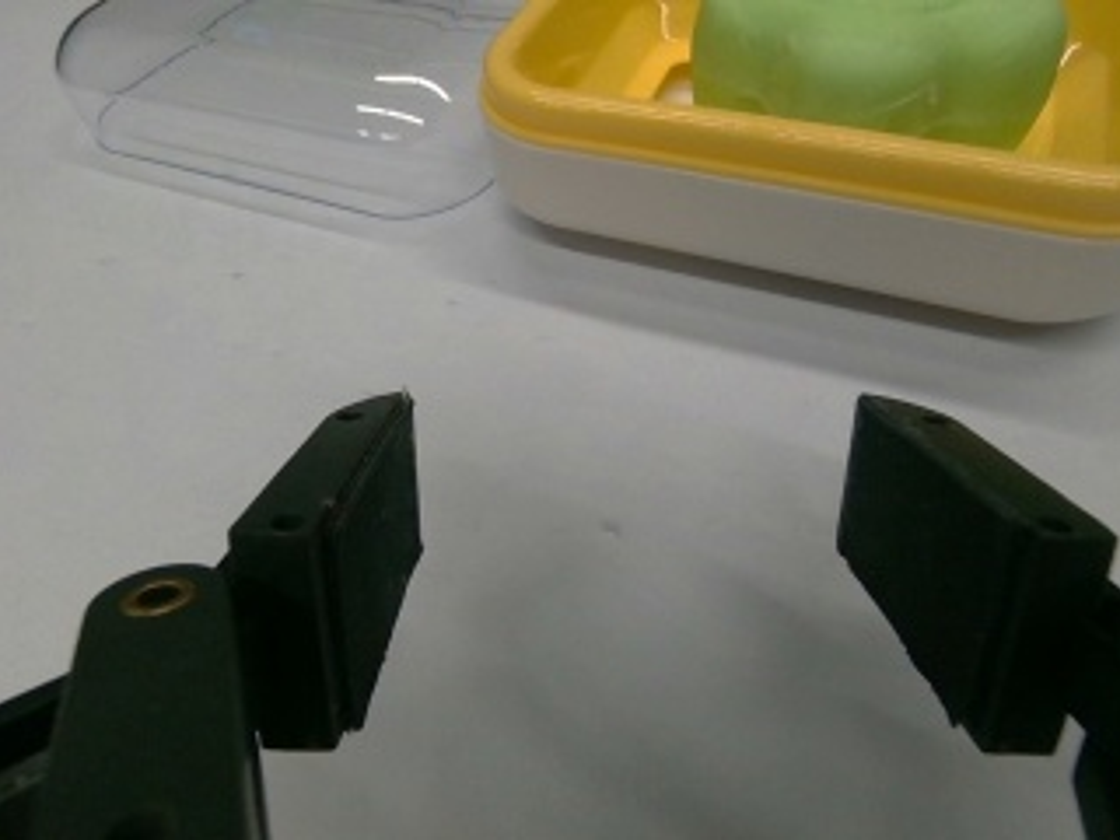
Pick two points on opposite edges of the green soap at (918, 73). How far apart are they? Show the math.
True size ≈ 6.2 cm
Edges: (694, 73), (1055, 73)
Size in the image = 1055 - 694 = 361 px
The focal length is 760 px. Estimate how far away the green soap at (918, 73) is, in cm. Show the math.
Depth = focal length · true size / size in the image = 760 · 6.2 / 361 = 13.1 cm
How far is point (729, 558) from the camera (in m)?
0.121
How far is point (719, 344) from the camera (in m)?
0.147
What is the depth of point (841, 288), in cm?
15.3
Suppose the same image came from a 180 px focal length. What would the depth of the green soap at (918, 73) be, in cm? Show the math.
Depth = focal length · true size / size in the image = 180 · 6.2 / 361 = 3.1 cm
